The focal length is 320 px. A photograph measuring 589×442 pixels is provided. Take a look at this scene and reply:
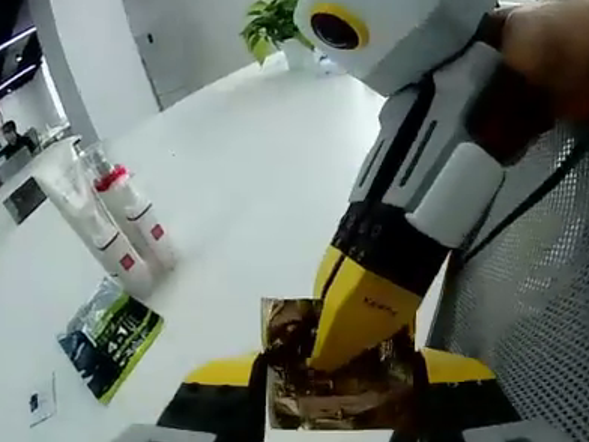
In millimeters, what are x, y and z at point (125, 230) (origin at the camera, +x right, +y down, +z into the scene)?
(-186, 12, 312)

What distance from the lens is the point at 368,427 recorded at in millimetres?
100

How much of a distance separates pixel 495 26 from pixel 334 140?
422 mm

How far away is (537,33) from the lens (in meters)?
0.074

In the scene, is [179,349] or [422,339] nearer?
[422,339]

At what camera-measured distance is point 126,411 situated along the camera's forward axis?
0.220 metres

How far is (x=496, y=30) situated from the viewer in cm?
8.4

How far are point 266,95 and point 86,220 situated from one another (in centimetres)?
69.8

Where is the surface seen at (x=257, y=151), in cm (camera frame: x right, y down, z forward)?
(-6.7, -12.3, 55.3)

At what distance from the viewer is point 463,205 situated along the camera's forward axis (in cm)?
8.2

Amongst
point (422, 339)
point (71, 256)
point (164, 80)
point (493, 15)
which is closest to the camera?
point (493, 15)

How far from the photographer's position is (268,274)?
310 millimetres

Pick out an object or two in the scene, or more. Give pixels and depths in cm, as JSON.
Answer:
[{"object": "green packet", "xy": [108, 339], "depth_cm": 28.9}]

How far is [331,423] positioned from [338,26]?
15.3 centimetres

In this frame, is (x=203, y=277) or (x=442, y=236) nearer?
(x=442, y=236)

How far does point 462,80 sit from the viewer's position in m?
0.086

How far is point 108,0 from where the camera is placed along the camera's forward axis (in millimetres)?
1928

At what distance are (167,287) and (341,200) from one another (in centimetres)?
22.6
